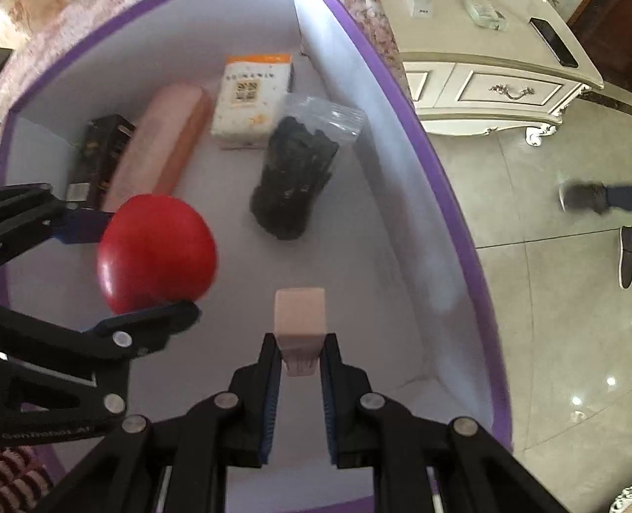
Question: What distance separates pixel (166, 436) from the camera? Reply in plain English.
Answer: In camera coordinates, pixel (166, 436) has a depth of 6.1 cm.

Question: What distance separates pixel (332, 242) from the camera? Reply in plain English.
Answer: In camera coordinates, pixel (332, 242) has a depth of 20.6 cm.

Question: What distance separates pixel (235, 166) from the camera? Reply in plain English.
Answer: In camera coordinates, pixel (235, 166) has a depth of 21.4 cm.

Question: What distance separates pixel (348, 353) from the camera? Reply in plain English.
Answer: In camera coordinates, pixel (348, 353) has a depth of 20.0 cm.

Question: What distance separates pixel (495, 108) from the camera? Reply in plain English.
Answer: In camera coordinates, pixel (495, 108) has a depth of 68.7 cm.

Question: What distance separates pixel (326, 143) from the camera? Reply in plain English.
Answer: In camera coordinates, pixel (326, 143) has a depth of 18.7 cm.

